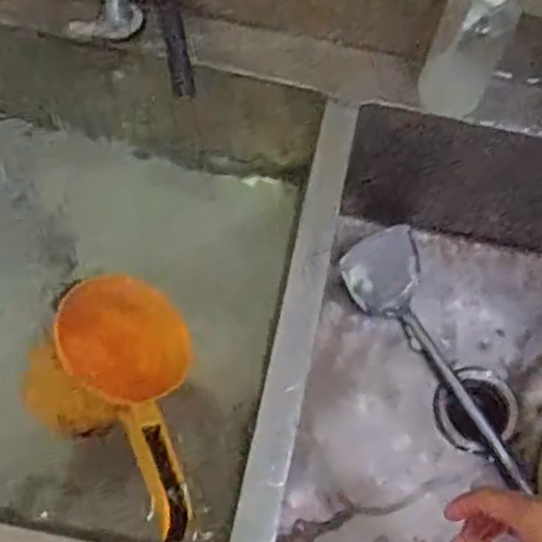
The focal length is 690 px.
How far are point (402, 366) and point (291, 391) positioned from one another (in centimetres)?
34.8

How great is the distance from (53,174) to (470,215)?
0.562 meters

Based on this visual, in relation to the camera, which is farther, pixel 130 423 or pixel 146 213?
pixel 146 213

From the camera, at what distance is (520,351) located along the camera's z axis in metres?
0.954

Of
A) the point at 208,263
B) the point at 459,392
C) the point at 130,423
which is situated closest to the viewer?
the point at 130,423

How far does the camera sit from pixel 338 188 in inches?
27.93

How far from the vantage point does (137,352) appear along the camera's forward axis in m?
0.730

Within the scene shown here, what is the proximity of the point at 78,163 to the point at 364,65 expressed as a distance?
33.7 centimetres

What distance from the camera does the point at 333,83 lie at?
0.809m

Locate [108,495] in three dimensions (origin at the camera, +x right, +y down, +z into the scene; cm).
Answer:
(-17.8, 24.7, 76.4)

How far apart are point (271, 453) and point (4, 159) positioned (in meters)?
0.400

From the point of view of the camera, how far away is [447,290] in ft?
3.190

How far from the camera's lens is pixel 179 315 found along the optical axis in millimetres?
740

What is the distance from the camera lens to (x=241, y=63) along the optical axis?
32.92 inches

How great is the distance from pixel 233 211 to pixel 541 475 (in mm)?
511

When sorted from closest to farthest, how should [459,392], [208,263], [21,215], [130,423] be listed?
[130,423] < [21,215] < [208,263] < [459,392]

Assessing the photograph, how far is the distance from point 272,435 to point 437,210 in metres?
0.486

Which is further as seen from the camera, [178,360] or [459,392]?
[459,392]

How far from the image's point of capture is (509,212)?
3.076 ft

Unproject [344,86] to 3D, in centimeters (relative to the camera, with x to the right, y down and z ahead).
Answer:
(8.7, -21.7, 80.6)

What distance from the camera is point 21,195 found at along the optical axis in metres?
0.720

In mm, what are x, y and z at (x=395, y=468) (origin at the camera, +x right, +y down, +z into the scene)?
(165, 260, 900)

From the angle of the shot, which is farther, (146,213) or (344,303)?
(344,303)
